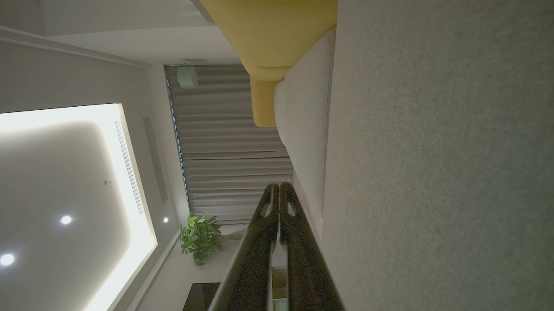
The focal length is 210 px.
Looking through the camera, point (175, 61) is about 311 cm away.
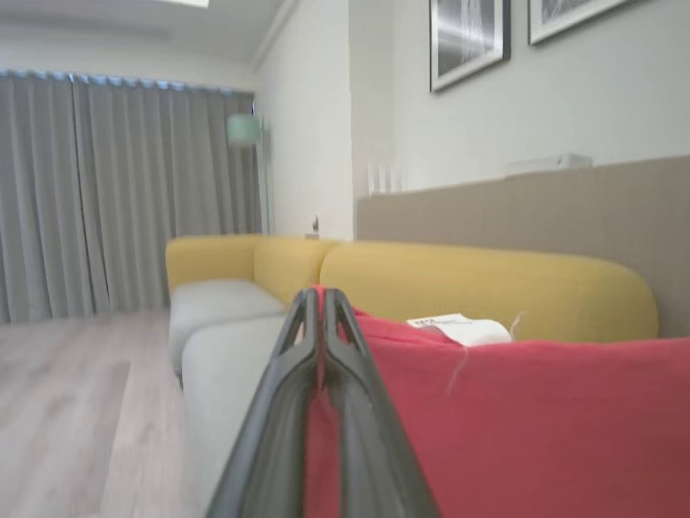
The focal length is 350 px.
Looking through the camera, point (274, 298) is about 216 cm away.
